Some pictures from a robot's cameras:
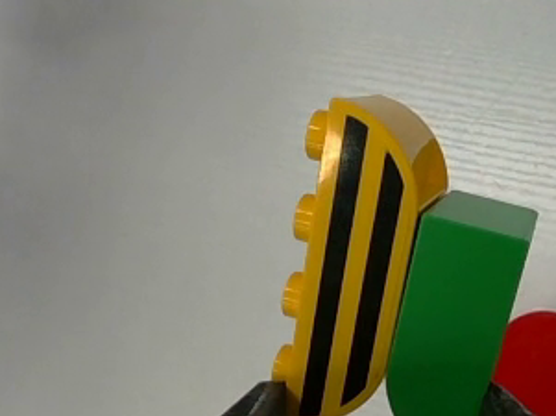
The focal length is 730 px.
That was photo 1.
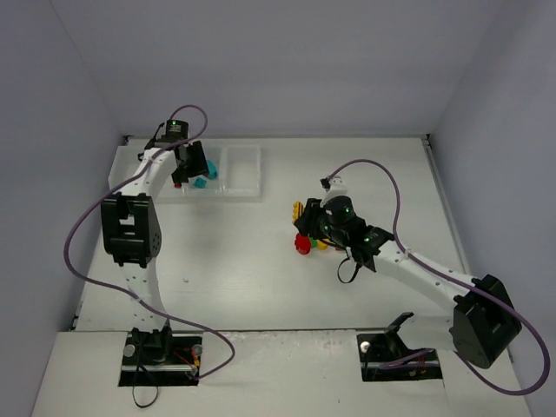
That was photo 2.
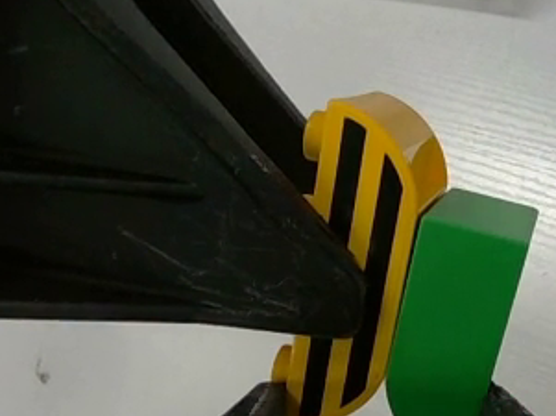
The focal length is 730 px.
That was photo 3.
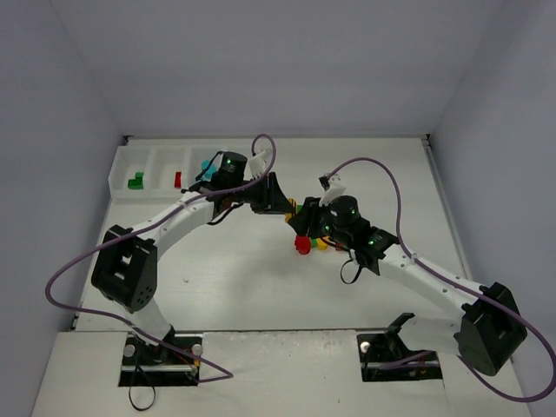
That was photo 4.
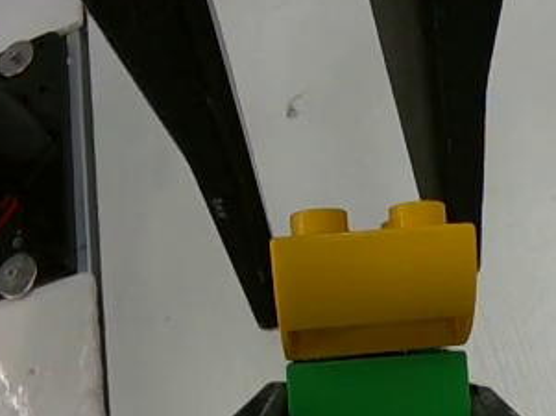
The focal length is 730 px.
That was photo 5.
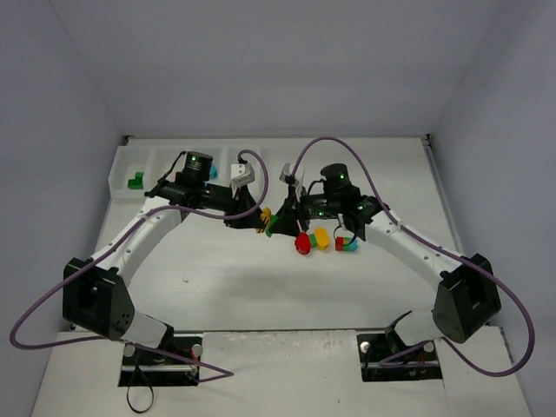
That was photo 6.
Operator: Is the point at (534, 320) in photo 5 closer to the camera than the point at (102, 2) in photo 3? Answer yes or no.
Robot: No.
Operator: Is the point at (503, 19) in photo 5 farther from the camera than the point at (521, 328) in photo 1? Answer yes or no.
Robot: Yes.
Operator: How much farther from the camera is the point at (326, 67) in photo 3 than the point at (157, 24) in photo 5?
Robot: 11.5 inches.
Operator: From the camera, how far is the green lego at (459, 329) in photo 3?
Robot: 4.9 inches.
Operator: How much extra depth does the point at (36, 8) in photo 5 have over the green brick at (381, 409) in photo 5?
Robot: 18.5 inches.
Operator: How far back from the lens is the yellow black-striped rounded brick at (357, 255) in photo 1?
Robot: 5.1 inches.
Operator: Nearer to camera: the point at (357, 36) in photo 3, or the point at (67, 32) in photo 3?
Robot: The point at (67, 32) in photo 3.
